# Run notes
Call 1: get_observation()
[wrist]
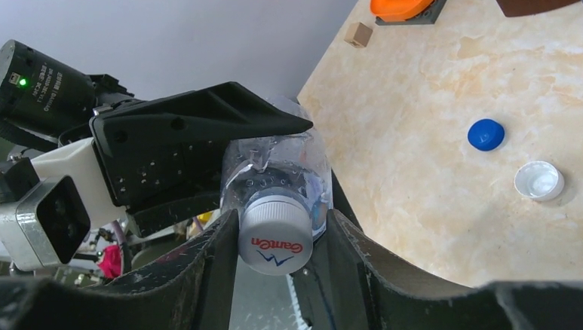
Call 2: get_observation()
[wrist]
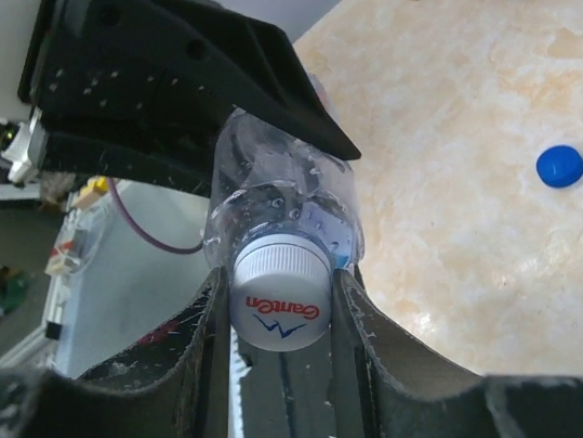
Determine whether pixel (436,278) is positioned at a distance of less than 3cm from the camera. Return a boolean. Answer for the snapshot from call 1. False
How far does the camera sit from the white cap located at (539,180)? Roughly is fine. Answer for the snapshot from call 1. 26cm.
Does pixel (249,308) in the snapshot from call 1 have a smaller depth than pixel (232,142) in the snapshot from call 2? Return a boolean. False
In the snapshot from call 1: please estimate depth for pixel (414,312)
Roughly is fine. 5cm.
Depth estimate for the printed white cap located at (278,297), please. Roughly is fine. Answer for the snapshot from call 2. 13cm.
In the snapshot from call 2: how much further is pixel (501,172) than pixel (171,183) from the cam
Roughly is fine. 16cm.
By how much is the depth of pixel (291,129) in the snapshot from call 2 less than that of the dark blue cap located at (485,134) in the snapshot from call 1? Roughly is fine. 12cm.
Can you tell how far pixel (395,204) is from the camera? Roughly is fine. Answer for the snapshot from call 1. 39cm.
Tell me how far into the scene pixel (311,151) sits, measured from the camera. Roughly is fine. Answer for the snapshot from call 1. 19cm.
